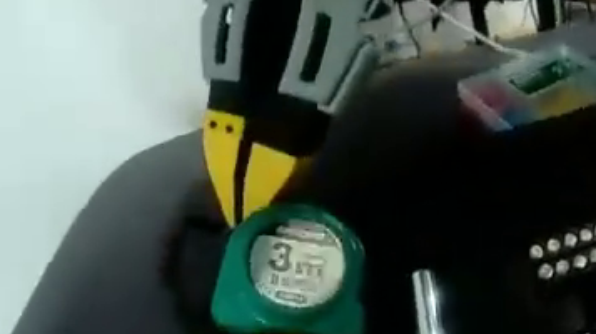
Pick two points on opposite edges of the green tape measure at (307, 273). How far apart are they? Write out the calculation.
Physical size ~ 5.3 cm
Opposite edges: (220, 265), (362, 278)
Apparent size = sqrt((362 - 220)**2 + (278 - 265)**2) = 143 px
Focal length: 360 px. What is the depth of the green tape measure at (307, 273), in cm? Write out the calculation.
Distance from the camera = focal length * physical size / apparent size = 360 * 5.3 / 143 = 13.3 cm
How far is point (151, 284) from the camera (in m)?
0.202
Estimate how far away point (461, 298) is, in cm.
10.5
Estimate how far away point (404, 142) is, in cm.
19.4
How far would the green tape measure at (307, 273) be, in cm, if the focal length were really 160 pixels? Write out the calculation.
Distance from the camera = focal length * physical size / apparent size = 160 * 5.3 / 143 = 5.9 cm
